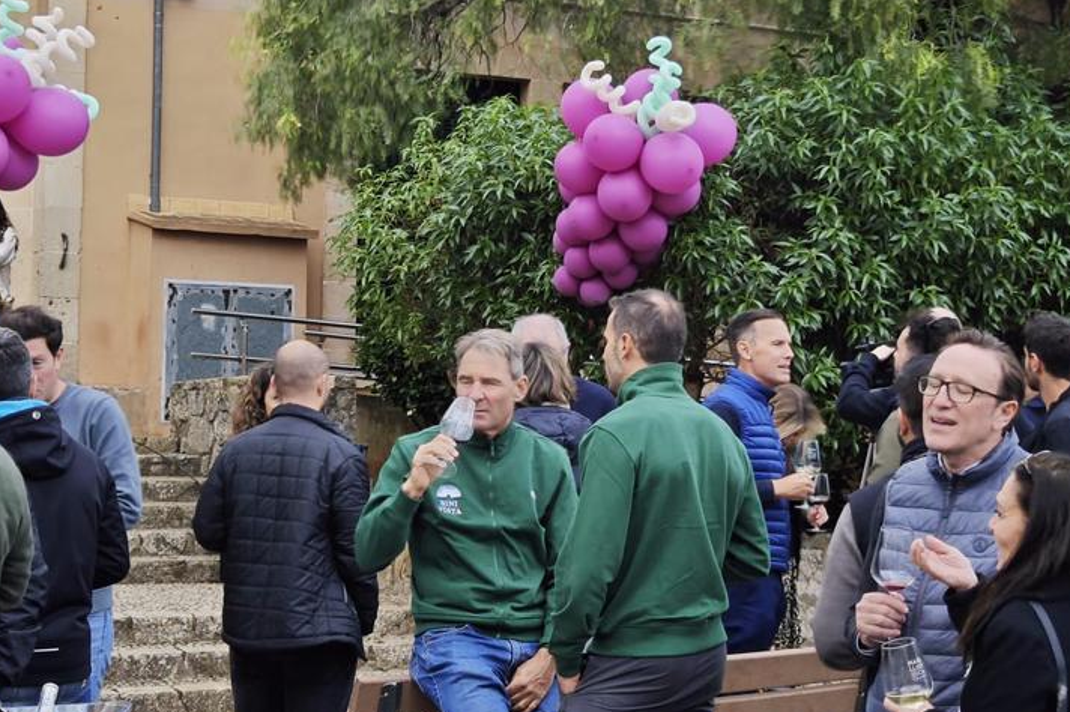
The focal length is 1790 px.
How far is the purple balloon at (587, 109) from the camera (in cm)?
946.5
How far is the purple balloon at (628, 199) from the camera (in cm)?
941.4
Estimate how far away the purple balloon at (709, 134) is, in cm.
955.5
